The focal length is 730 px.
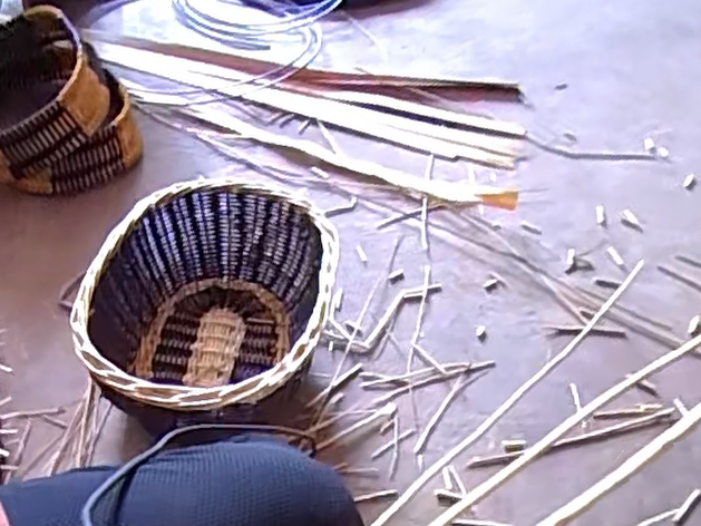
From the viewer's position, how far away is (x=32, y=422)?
0.951 metres

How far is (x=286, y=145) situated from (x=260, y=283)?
44.0 cm

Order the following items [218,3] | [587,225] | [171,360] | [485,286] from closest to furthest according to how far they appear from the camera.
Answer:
[171,360] → [485,286] → [587,225] → [218,3]

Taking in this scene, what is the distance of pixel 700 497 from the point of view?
103.0 cm

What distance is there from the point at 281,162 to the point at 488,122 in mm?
470

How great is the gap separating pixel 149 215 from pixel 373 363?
39.5cm

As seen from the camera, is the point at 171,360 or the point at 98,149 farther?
the point at 98,149

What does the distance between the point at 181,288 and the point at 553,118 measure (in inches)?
37.23

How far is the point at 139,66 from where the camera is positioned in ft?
5.499

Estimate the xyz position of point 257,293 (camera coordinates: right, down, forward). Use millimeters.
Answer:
(-147, 48, 1144)

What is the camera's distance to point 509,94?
5.469 feet

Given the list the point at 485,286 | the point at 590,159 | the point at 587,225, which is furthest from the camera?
the point at 590,159

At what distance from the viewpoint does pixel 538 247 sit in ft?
4.401

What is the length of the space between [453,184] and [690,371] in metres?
0.506

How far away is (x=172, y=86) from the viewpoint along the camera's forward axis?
1.611 meters

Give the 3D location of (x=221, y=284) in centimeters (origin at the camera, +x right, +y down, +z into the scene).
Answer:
(-20.7, 3.5, 115.2)

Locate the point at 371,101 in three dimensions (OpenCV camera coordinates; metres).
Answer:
(0.037, -0.348, 1.648)

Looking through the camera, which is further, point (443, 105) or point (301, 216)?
point (443, 105)

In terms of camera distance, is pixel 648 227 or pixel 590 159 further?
pixel 590 159

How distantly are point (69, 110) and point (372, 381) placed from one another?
2.302ft

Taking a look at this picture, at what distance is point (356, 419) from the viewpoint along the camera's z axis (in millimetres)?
1018

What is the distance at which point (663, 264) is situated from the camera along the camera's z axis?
135.7cm

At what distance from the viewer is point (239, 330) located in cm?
109.7
